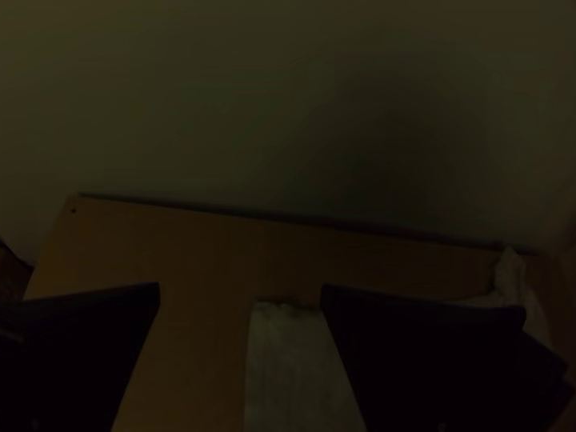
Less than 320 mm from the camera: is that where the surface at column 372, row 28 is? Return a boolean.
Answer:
True
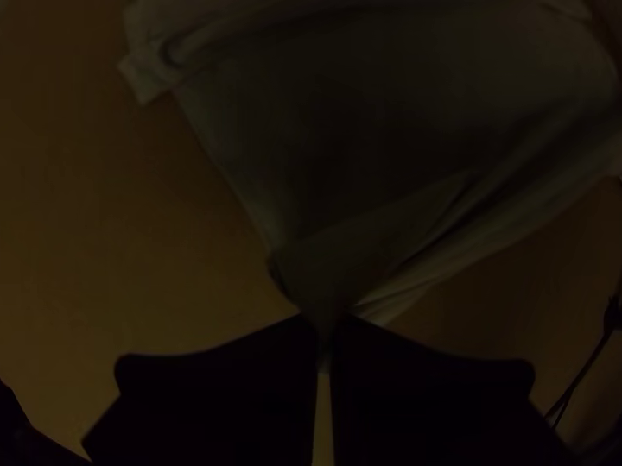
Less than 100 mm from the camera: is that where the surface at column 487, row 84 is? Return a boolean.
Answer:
False
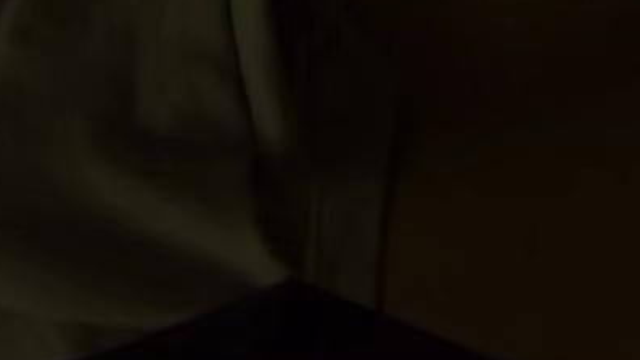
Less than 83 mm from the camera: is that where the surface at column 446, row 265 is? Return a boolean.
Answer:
False
